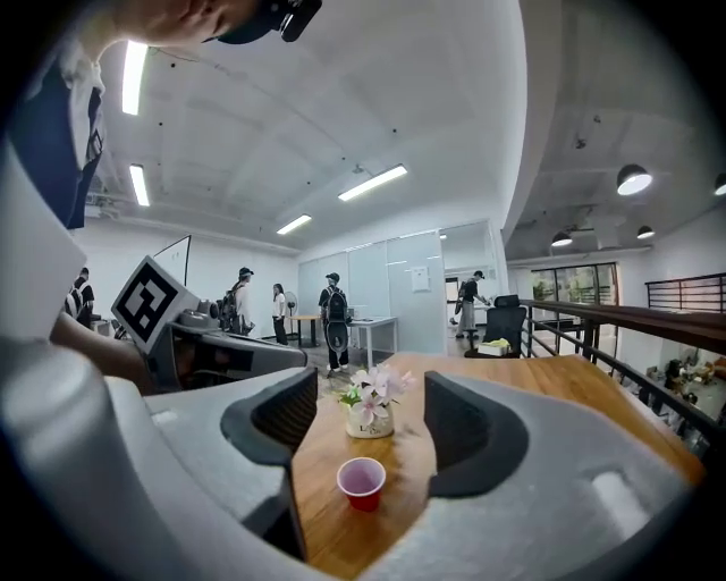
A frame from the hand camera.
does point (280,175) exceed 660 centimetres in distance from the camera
no

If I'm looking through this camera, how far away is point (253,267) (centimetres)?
455.6 centimetres

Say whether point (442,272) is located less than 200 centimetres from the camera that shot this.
no

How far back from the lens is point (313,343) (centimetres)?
426.9 centimetres

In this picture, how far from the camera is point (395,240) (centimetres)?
351.3 centimetres

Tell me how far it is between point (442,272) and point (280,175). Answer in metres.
3.861 metres

